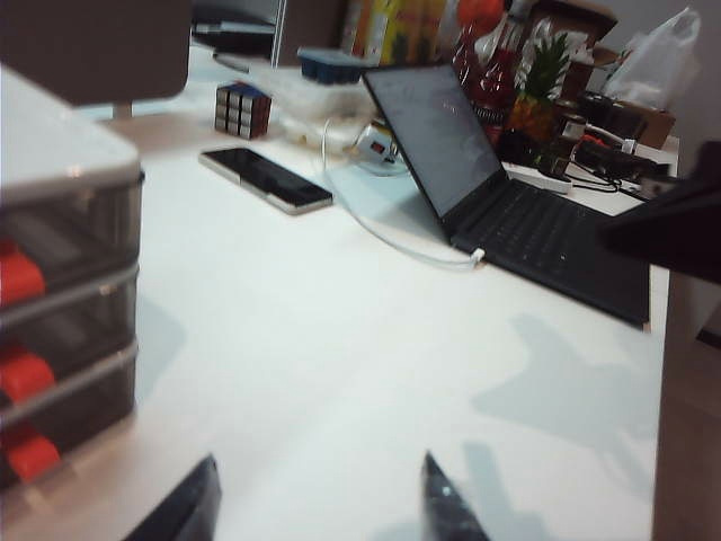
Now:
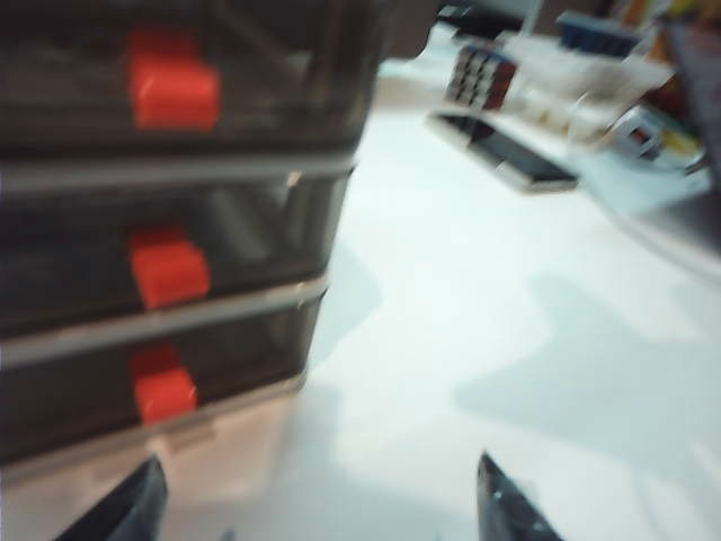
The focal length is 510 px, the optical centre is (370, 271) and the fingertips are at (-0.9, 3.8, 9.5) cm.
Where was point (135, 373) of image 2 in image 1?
[7, 447]
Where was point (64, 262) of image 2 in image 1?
out of view
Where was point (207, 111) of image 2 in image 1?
[38, 285]
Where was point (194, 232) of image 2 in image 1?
[33, 342]
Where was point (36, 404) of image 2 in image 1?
out of view
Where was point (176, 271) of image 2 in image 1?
[30, 376]
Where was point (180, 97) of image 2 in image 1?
[21, 283]
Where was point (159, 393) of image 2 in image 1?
[29, 456]
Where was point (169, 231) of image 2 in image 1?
[17, 349]
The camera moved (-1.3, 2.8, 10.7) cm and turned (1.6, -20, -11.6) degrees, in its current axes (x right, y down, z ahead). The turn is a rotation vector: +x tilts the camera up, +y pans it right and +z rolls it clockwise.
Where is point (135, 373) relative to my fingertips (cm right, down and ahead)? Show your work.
In image 1: (7, 447)
Lens distortion: small
Corrected for the turn = (7, 447) rotated by (-1.6, 20, 11.6) degrees = (203, 384)
Parallax in x = 203 - 135 = 68 px
Pixels from centre = 203 - 370 = -167 px
Depth = (focal length × move right - pixels from centre × move ahead) / parallax = (510 × (-1.3) - (-167) × 10.7) / 68 = (-663 - (-1786.9)) / 68 = 1123.9 / 68 = 16.5 cm
Right of the camera = (x - centre x) × depth / focal length = (135 - 370) × 16.5 / 510 = -7.6 cm
Down from the camera = (y - centre y) × depth / focal length = (373 - 271) × 16.5 / 510 = 3.3 cm
Offset = (right, down, depth) - fingertips = (-7.6, 3.3, 16.5) - (-0.9, 3.8, 9.5) = (-6.7, -0.5, 7.0) cm
Between the fingers? no
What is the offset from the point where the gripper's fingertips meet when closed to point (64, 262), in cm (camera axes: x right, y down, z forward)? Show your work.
In image 1: out of view, so can't triangulate
Estimated depth ≈ 13.5 cm
Right of the camera = (x - centre x) × depth / focal length = (64 - 370) × 13.5 / 510 = -8.1 cm
Down from the camera = (y - centre y) × depth / focal length = (262 - 271) × 13.5 / 510 = -0.2 cm
Offset = (right, down, depth) - fingertips = (-8.1, -0.2, 13.5) - (-0.9, 3.8, 9.5) = (-7.2, -4.0, 4.0) cm
Between the fingers? no
